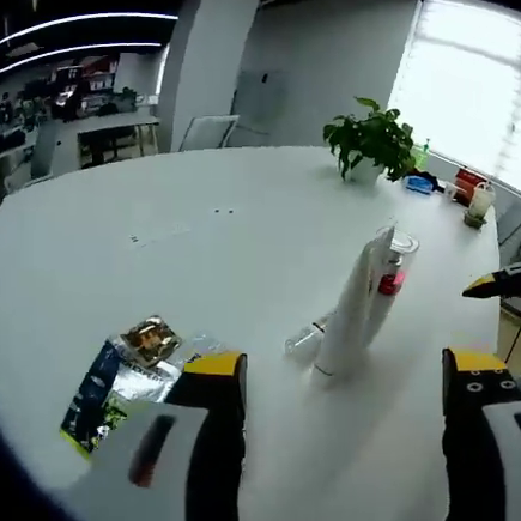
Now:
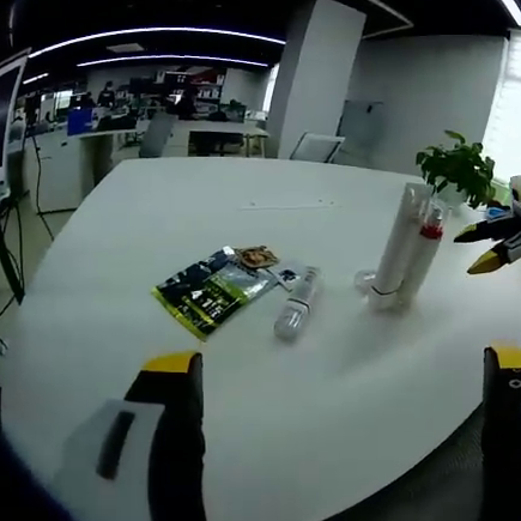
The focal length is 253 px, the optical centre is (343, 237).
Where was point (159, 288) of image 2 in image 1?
[64, 426]
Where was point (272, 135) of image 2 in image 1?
[163, 122]
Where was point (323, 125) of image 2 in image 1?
[217, 104]
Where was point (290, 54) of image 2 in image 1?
[181, 31]
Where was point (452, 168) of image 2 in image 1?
[367, 140]
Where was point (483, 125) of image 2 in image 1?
[389, 86]
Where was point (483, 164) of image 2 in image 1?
[400, 132]
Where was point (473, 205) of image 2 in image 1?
[392, 178]
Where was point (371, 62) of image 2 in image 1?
[269, 29]
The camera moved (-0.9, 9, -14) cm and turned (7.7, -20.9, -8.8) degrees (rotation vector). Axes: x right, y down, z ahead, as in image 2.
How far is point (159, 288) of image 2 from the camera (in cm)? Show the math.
Match in image 1: (64, 426)
Lens distortion: too large to triangulate
Depth by eye ~ 27.4 cm
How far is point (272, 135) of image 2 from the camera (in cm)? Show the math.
Match in image 1: (163, 122)
Lens distortion: too large to triangulate
Depth by eye ~ 287.1 cm
